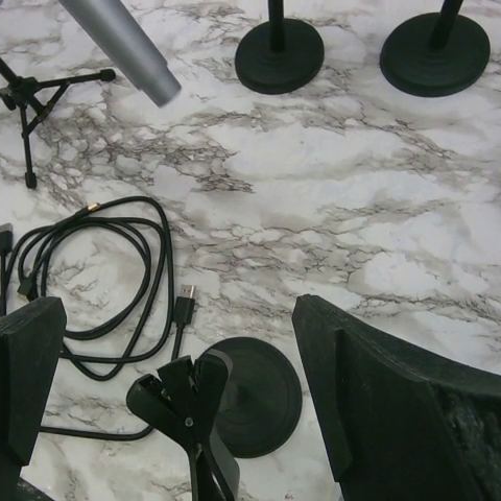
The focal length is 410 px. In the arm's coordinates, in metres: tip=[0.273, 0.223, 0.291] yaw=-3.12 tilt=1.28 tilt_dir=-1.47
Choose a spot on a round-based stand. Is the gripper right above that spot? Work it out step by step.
Round-based stand: at (262, 399)
Where the gripper would land: (255, 377)
Gap right in the picture ~ 0.005 m
Gap up in the picture ~ -0.019 m
Picture right, in the arm's axes = (cos(yaw), sin(yaw)) = (cos(-3.12), sin(-3.12)) = (-1.000, -0.022)
Picture up, in the arm's axes = (-sin(yaw), cos(yaw)) = (0.022, -1.000)
Move = gap right * picture right + gap up * picture up = 0.005 * (-1.000, -0.022) + (-0.019) * (0.022, -1.000) = (-0.005, 0.019) m
New position = tip + move = (0.273, 0.223) + (-0.005, 0.019) = (0.268, 0.242) m
Distance to move = sqrt((-0.005)**2 + 0.019**2) = 0.01965 m
Lined up (within 0.02 m)? 0.01965 < 0.02, so yes
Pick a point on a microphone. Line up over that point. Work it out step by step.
Microphone: at (104, 20)
Where the gripper would land: (255, 377)
Gap right in the picture ~ -0.071 m
Gap up in the picture ~ 0.231 m
Picture right, in the arm's axes = (cos(yaw), sin(yaw)) = (cos(-3.12), sin(-3.12)) = (-1.000, -0.022)
Picture up, in the arm's axes = (-sin(yaw), cos(yaw)) = (0.022, -1.000)
Move = gap right * picture right + gap up * picture up = -0.071 * (-1.000, -0.022) + 0.231 * (0.022, -1.000) = (0.076, -0.229) m
New position = tip + move = (0.273, 0.223) + (0.076, -0.229) = (0.349, -0.006) m
Distance to move = sqrt(0.076**2 + (-0.229)**2) = 0.241 m
Lined up before moving (within 0.02 m)? 0.241 >= 0.02, so no
